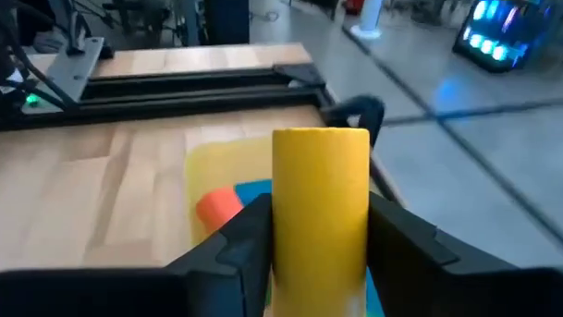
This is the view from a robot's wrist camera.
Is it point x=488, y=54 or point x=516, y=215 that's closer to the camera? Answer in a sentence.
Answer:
Of point x=488, y=54 and point x=516, y=215, the camera is closer to point x=516, y=215.
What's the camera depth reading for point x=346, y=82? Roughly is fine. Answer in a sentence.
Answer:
The photo places point x=346, y=82 at a depth of 7 feet.
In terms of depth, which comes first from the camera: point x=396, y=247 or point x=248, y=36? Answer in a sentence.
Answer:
Between point x=248, y=36 and point x=396, y=247, the nearer to the camera turns out to be point x=396, y=247.
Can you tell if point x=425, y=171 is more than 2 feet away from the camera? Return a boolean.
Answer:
true
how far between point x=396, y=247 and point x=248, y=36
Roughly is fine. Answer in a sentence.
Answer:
Between point x=396, y=247 and point x=248, y=36, the distance is 7 feet.
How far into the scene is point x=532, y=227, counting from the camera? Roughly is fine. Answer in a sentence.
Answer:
The photo places point x=532, y=227 at a depth of 4 feet.
